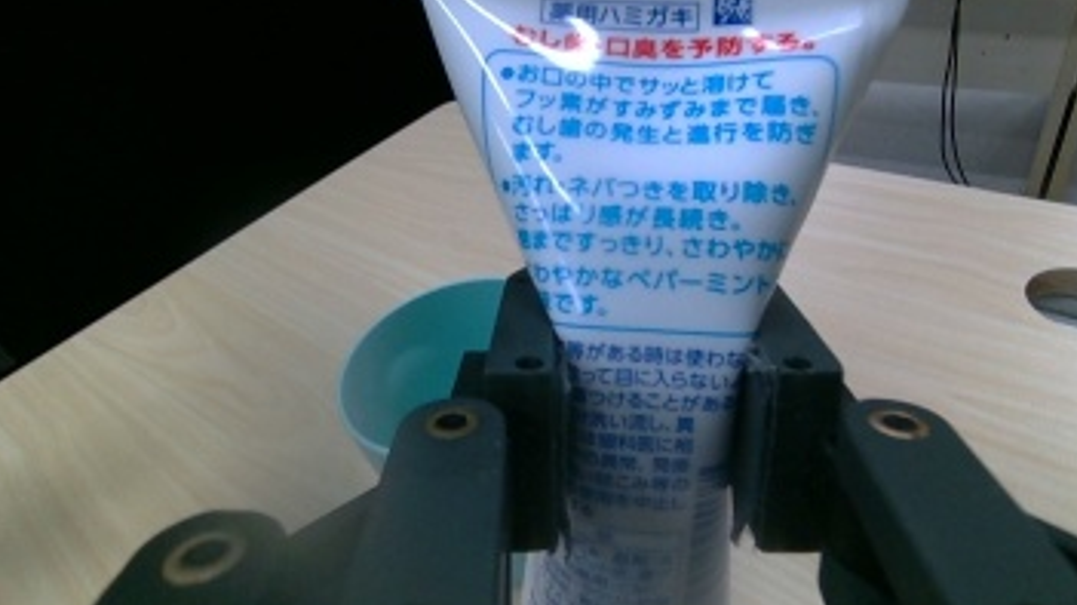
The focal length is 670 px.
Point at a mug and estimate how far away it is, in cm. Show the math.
Pixel: (418, 370)
Edges: (346, 429), (485, 277)
Size in pixels = sqrt((485 - 346)^2 + (429 - 277)^2) = 206 px
Physical size ≈ 7.9 cm
Depth = focal length * physical size / size in pixels = 670 * 7.9 / 206 = 25.7 cm
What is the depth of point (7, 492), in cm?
36.3
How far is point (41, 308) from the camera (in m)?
0.745
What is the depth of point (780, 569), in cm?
25.7
